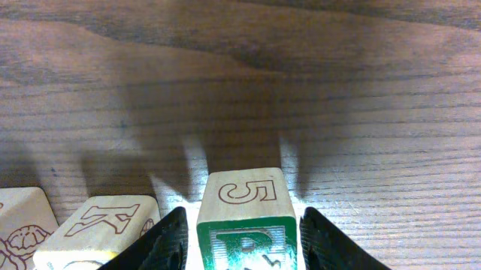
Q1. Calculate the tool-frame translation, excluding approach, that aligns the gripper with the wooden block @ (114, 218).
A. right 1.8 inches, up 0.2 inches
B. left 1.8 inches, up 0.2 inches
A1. B.

